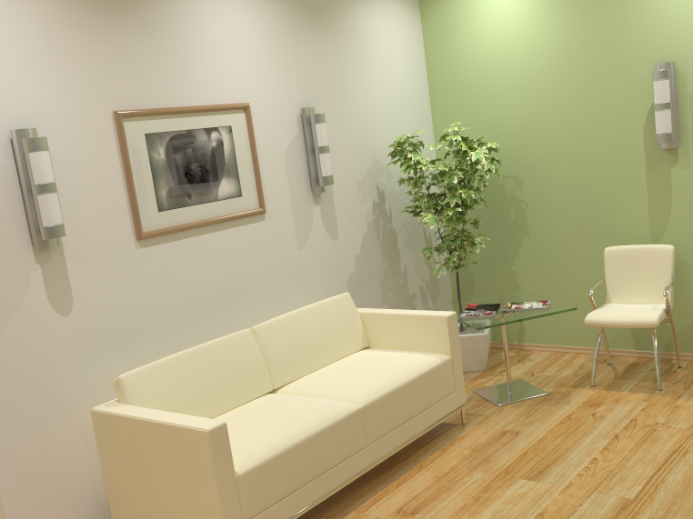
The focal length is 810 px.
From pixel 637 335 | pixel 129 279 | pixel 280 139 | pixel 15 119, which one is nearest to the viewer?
pixel 15 119

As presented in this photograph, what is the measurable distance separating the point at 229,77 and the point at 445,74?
2.23m

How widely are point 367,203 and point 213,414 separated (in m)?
2.32

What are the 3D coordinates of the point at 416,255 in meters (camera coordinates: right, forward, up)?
(0.57, 6.54, 0.03)

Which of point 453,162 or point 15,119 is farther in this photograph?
point 453,162

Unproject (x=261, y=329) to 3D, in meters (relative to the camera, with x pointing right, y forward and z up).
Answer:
(-0.50, 4.73, -0.41)

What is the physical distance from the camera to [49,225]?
3.91 m

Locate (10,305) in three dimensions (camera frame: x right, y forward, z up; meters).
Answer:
(-1.60, 3.89, -0.22)

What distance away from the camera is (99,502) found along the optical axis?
167 inches

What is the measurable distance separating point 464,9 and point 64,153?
3.53 m

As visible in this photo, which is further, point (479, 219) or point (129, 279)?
point (479, 219)

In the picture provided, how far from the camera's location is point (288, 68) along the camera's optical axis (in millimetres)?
5401

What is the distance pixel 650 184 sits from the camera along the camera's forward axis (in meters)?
5.71

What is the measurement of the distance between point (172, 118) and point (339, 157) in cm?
149

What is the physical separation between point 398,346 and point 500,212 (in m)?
1.83

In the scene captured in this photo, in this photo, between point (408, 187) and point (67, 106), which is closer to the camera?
point (67, 106)

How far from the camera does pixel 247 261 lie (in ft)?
16.7

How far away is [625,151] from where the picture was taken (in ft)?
18.9

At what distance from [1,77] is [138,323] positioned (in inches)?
55.7

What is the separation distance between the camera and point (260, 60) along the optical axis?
5.20 m

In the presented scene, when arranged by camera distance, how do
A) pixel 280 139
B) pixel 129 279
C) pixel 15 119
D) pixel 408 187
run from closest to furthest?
pixel 15 119 → pixel 129 279 → pixel 280 139 → pixel 408 187

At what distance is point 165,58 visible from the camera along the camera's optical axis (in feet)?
15.2

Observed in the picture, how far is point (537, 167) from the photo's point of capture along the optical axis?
6226mm
